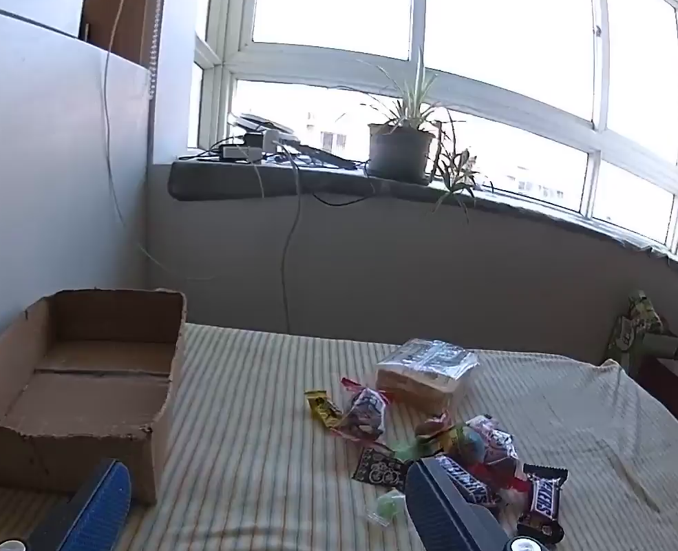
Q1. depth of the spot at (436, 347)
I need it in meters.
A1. The spot at (436, 347) sits about 0.465 meters away.

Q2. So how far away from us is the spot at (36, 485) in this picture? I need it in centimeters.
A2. Looks like 20.0 centimeters.

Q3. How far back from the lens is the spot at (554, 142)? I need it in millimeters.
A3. Roughly 1624 millimeters from the viewpoint.

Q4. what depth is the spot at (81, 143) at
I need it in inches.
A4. Estimated at 19.5 inches.

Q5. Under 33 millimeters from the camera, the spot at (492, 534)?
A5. Nope

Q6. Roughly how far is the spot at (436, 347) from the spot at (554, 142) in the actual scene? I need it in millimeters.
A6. My estimate is 1586 millimeters.

